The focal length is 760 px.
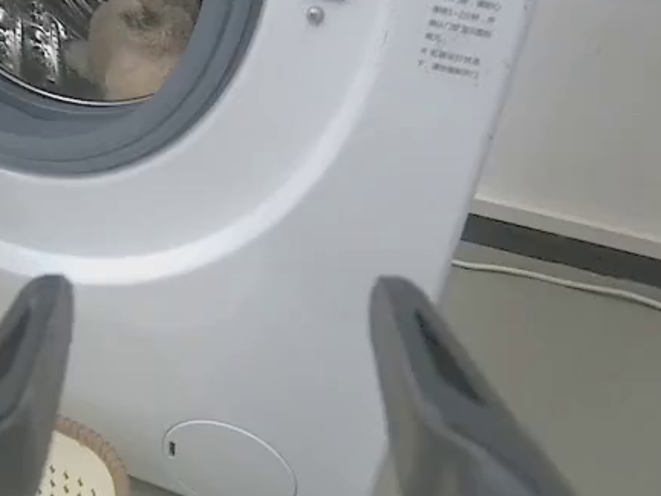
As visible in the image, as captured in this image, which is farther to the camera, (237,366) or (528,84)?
(528,84)

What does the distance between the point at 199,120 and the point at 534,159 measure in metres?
0.62

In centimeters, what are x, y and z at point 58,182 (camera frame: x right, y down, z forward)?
(-18.7, -4.5, 49.4)

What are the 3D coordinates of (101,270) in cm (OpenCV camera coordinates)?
(-16.2, 1.6, 51.3)

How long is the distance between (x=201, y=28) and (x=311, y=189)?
108 millimetres

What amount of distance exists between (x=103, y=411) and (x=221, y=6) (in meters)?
0.35

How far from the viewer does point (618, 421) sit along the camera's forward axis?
0.84 meters

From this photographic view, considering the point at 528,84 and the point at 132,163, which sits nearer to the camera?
the point at 132,163

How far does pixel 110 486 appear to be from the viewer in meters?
0.51

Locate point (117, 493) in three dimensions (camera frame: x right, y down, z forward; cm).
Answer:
(-14.4, 16.6, 48.8)

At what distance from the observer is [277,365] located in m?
0.51

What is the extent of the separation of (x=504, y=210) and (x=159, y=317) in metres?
0.61

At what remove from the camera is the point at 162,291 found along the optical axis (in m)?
0.50

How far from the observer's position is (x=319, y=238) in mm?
446

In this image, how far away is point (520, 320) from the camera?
3.104 feet

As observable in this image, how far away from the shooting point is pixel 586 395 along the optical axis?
86.2 centimetres

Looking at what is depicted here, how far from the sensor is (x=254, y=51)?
41.2cm

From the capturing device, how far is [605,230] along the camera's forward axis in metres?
1.00

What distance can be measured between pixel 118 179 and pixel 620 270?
2.425 ft

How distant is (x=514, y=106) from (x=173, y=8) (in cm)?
49.8
